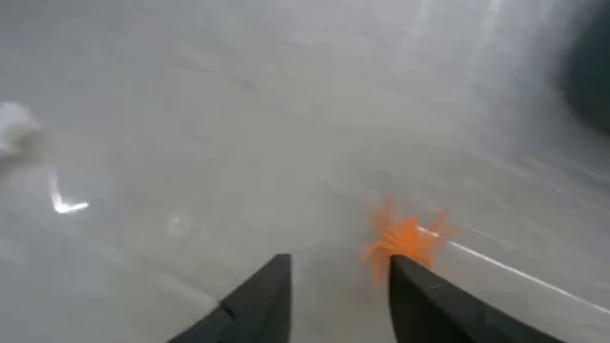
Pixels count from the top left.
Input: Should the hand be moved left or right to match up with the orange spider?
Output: Right
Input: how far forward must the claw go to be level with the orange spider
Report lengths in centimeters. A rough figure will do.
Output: 3 cm
